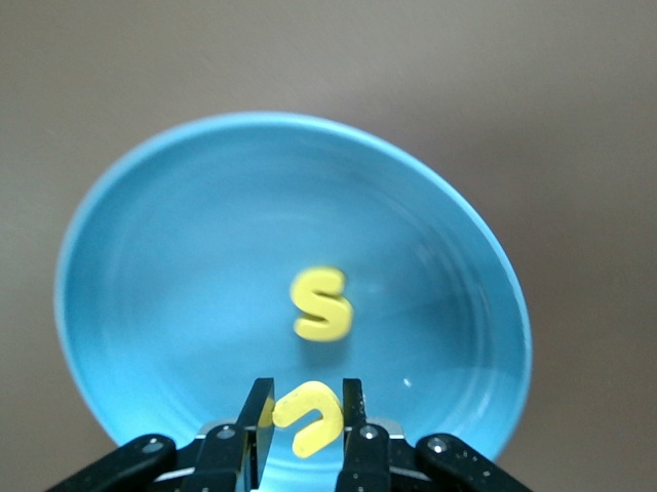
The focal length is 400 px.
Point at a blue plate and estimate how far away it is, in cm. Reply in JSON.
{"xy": [185, 265], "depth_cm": 17.5}
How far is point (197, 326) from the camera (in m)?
0.185
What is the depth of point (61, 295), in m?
0.166
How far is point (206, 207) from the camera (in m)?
0.162
